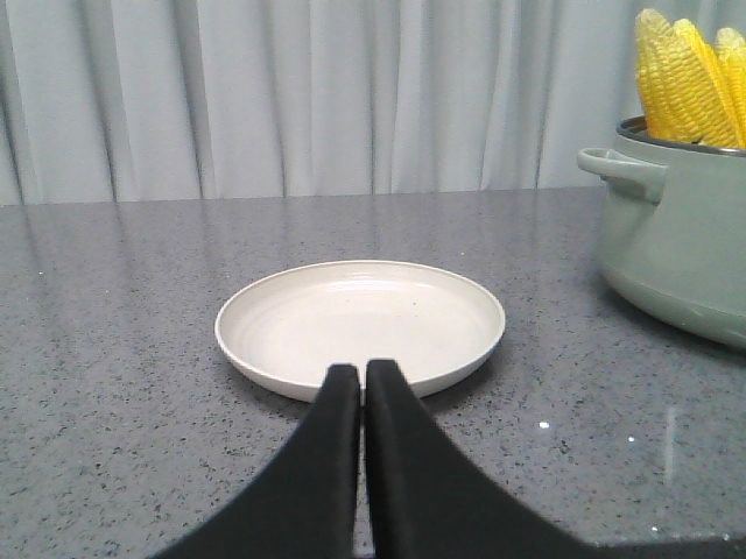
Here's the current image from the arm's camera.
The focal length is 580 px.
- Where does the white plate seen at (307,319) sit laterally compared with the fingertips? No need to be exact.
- 3 cm left
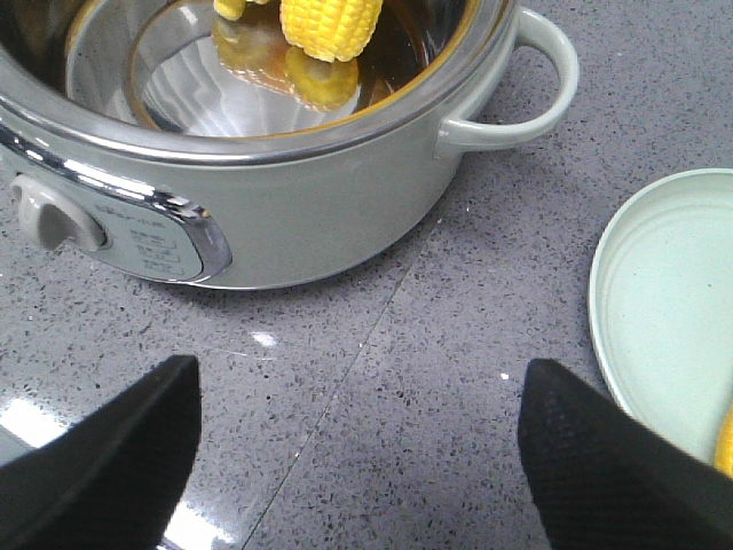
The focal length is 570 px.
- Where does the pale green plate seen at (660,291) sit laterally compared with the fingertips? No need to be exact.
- 17 cm right
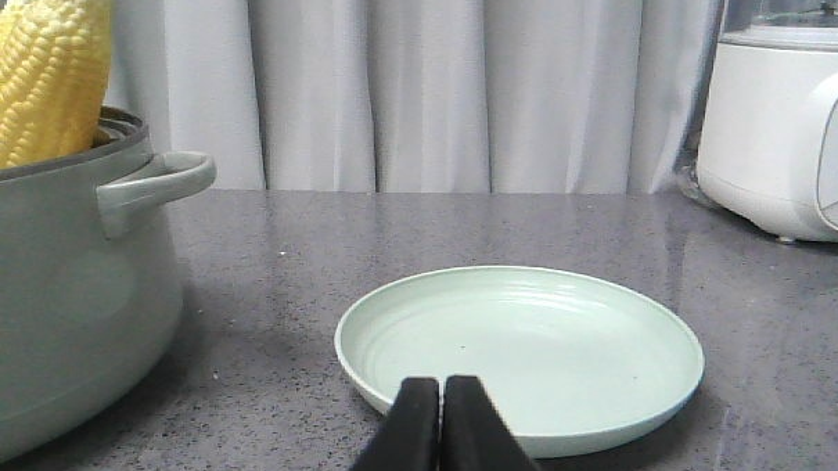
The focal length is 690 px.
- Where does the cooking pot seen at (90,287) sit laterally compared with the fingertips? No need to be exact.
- 15 cm left
